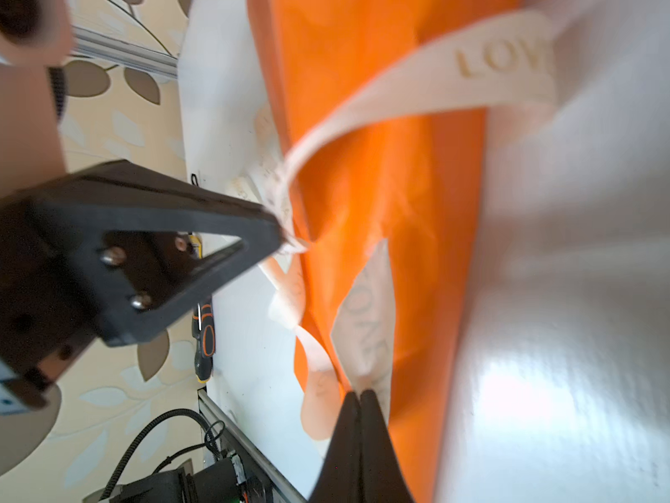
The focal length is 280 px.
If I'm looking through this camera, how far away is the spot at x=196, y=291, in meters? 0.144
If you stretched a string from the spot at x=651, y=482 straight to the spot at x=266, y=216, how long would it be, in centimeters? 16.8
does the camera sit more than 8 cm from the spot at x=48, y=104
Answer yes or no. yes
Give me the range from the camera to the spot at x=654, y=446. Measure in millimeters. 88
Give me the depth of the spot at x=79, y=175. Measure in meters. 0.120
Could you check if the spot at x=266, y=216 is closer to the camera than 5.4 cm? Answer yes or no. no
